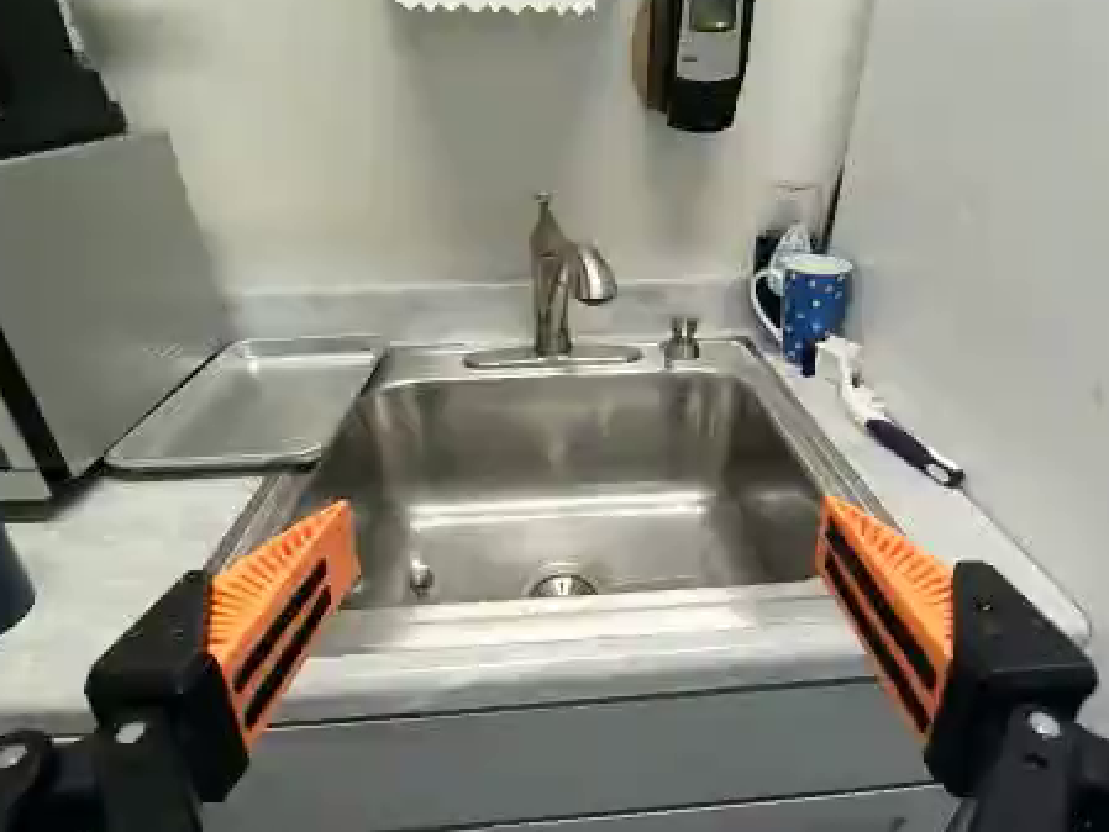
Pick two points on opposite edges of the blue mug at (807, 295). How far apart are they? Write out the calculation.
Actual size ≈ 12.3 cm
Endpoints: (782, 259), (833, 332)
Size in the image = √((833 - 782)² + (332 - 259)²) = 89 px
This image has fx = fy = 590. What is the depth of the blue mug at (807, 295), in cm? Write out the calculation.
Distance = focal length × actual size / size in the image = 590 × 12.3 / 89 = 81.5 cm
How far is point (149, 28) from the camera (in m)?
0.743
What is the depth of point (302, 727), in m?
0.438
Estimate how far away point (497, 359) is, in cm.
87.4
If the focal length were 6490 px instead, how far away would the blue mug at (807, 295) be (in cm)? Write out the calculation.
Distance = focal length × actual size / size in the image = 6490 × 12.3 / 89 = 896.9 cm
